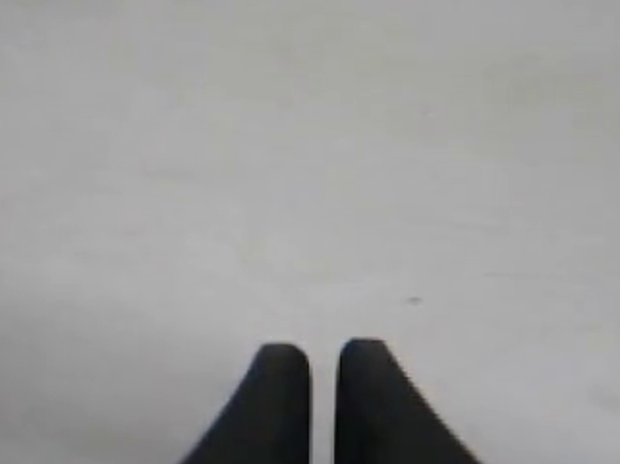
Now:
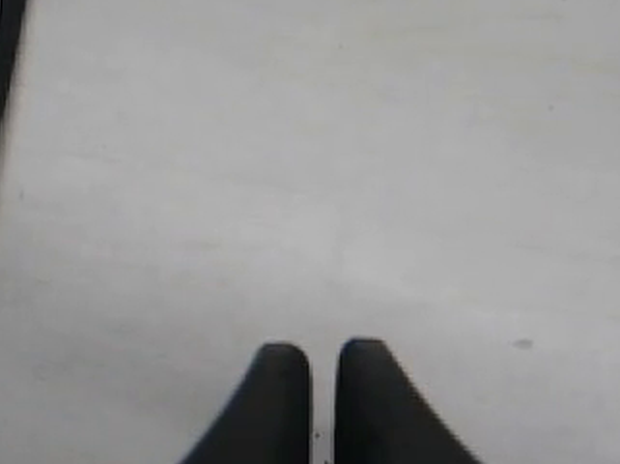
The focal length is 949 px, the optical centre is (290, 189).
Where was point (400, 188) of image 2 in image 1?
[294, 175]
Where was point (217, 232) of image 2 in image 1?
[141, 220]
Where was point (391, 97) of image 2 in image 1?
[282, 101]
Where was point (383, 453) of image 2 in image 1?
on the gripper
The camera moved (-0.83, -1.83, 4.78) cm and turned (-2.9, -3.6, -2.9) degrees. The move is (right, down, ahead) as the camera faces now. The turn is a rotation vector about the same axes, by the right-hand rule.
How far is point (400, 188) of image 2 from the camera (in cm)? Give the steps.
Match in image 1: (294, 175)
Lens distortion: small
With the camera's turn undone = (294, 175) rotated by (2.9, 3.6, 2.9) degrees = (356, 129)
Parallax in y = 129 - 188 = -59 px
Pixels from centre = 129 - 189 = -60 px
Depth = (focal length × move down - pixels from centre × move ahead) / parallax = (949 × (-1.83) - (-60) × 4.78) / (-59) = (-1736.67 - (-286.8)) / (-59) = -1449.87 / (-59) = 24.6 cm
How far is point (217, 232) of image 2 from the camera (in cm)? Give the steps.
Match in image 1: (141, 220)
Lens distortion: small
With the camera's turn undone = (141, 220) rotated by (2.9, 3.6, 2.9) degrees = (201, 166)
Parallax in y = 166 - 232 = -66 px
Pixels from centre = 166 - 189 = -23 px
Depth = (focal length × move down - pixels from centre × move ahead) / parallax = (949 × (-1.83) - (-23) × 4.78) / (-66) = (-1736.67 - (-109.94)) / (-66) = -1626.73 / (-66) = 24.6 cm
